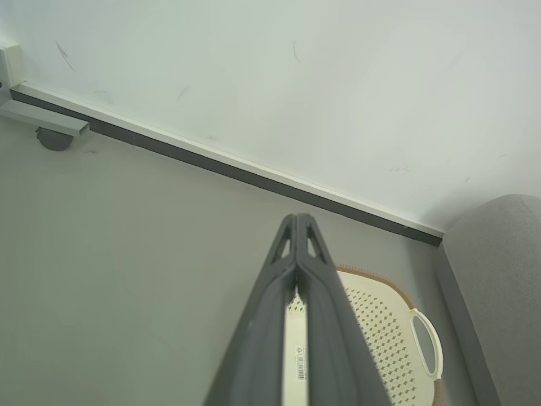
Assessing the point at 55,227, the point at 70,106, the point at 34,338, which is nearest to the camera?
the point at 34,338

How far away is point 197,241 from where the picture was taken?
2.023 ft

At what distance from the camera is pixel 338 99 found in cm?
62.6

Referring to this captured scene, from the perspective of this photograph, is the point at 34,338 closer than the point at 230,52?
Yes

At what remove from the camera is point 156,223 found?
615 mm

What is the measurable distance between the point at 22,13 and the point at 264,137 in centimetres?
56.8

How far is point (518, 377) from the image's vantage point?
1.389ft

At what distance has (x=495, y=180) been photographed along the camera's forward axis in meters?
0.702

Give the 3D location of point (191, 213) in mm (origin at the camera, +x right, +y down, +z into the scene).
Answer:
(-184, 26, 663)

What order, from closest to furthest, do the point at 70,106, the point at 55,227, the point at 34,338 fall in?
1. the point at 34,338
2. the point at 55,227
3. the point at 70,106

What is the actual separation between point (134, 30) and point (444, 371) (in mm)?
1003

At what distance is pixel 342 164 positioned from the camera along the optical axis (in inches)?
28.84

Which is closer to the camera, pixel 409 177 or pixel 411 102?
pixel 411 102

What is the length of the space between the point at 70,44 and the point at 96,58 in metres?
0.056

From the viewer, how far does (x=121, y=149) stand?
0.734 meters

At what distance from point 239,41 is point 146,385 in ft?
2.119

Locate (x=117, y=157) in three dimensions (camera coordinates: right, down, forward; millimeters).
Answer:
(-382, -115, 714)

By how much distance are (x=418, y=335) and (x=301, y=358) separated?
8.46 inches

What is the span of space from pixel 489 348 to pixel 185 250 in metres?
0.661

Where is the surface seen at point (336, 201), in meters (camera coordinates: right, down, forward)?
(0.194, -0.006, 0.796)

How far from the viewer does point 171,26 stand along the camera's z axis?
0.575 metres

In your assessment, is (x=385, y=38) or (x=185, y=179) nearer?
(x=385, y=38)

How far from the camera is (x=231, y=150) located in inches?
29.19
